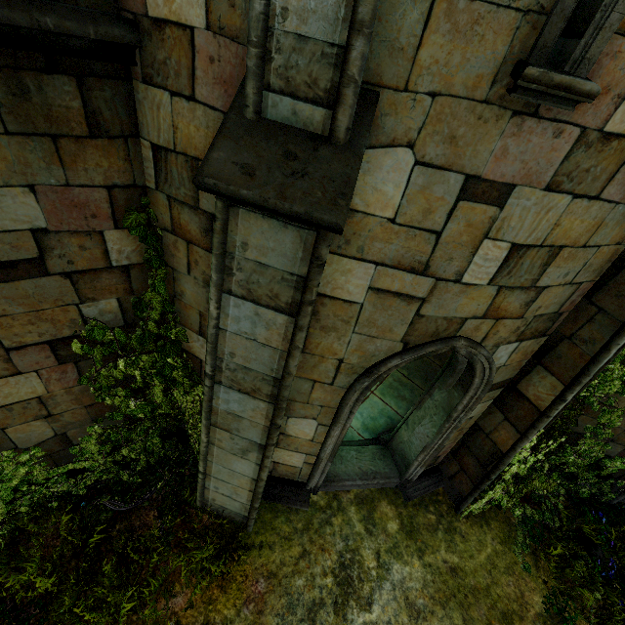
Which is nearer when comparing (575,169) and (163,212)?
(575,169)

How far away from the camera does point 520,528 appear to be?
5.77 metres

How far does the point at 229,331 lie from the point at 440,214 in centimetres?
210

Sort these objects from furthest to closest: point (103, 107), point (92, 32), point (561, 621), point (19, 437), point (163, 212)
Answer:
point (561, 621), point (19, 437), point (163, 212), point (103, 107), point (92, 32)

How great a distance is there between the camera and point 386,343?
3.42 metres

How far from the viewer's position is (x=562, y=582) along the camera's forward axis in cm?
502

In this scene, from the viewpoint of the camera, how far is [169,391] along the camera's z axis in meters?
5.04

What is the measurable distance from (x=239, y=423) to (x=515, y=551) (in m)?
5.65

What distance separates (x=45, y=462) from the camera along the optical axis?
4.29 m

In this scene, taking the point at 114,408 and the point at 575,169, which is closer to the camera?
the point at 575,169

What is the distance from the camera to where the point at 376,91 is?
2070 mm

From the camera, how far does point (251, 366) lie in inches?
122

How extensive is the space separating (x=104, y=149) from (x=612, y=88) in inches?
157

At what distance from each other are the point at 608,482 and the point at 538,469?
135 cm

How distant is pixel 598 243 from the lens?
303 cm

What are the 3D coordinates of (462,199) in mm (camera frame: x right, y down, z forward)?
(1173, -883, 2445)

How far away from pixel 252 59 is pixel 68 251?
107 inches

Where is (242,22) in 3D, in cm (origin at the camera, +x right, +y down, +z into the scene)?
(-46, -191, 206)

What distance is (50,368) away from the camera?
154 inches

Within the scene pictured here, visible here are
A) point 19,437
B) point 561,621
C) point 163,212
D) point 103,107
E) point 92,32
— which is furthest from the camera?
point 561,621

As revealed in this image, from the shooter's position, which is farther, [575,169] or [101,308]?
[101,308]

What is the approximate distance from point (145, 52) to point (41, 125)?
3.51 feet

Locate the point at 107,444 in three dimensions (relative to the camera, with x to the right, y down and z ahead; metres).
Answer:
(-3.13, 2.02, 4.77)
